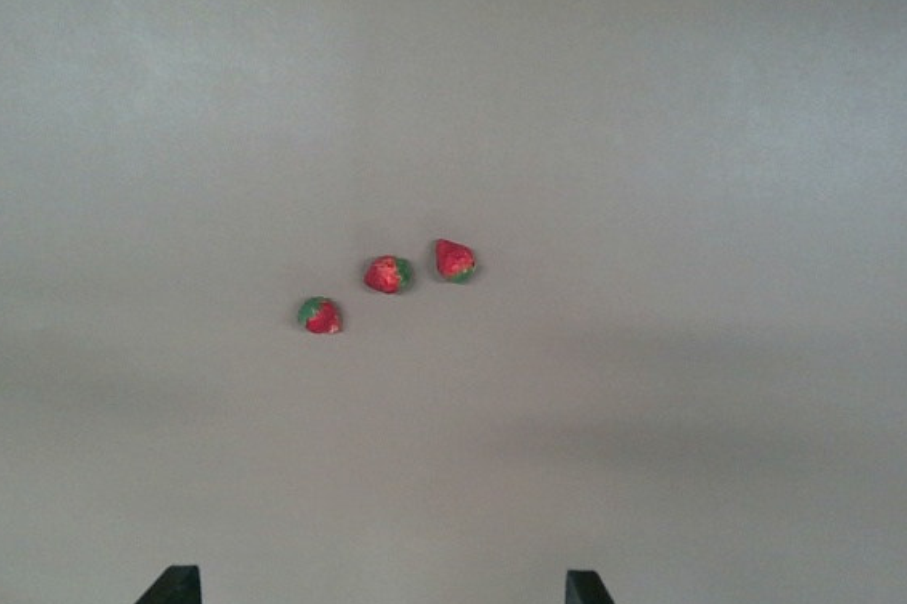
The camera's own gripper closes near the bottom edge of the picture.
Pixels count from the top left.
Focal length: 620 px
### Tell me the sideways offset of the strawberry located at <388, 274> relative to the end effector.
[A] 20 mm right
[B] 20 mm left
[B] 20 mm left

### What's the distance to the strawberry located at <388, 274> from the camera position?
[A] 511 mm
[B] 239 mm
[A] 511 mm

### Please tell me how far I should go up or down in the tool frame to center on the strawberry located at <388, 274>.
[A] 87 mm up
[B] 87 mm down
[A] 87 mm up

